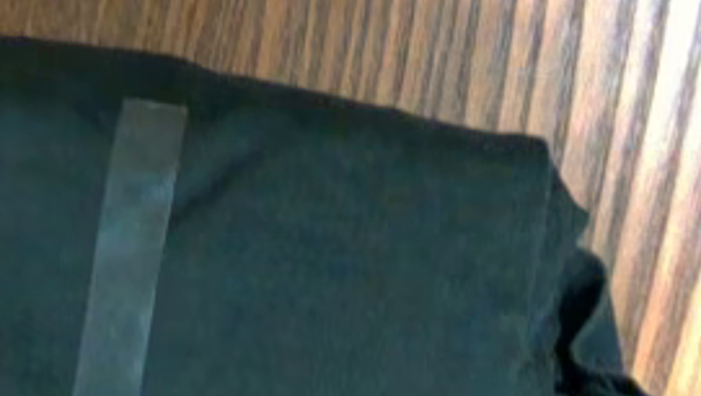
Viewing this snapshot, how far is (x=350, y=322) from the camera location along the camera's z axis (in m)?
0.158

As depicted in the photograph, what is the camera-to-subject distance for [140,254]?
5.98 inches

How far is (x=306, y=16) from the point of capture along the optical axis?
19.9cm

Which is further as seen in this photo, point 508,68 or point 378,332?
point 508,68

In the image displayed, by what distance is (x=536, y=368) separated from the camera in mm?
167

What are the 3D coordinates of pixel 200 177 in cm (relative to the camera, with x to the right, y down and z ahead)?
(-2.8, -0.4, 15.5)

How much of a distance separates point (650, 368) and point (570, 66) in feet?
0.240

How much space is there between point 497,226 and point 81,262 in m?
0.078

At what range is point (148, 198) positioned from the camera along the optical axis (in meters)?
0.153

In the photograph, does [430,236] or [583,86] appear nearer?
[430,236]

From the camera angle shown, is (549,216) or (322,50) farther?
(322,50)

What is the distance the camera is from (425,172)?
0.531 feet

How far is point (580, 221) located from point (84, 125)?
0.319 feet

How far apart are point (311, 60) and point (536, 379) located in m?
0.087

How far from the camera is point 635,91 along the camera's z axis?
203mm

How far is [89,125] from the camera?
0.152 m

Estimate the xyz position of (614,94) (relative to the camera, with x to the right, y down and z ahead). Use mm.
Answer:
(58, -22, 203)

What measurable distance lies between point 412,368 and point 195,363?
0.041m

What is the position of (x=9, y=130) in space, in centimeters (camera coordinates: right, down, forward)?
(-6.3, -1.3, 14.9)

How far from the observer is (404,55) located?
20.0cm
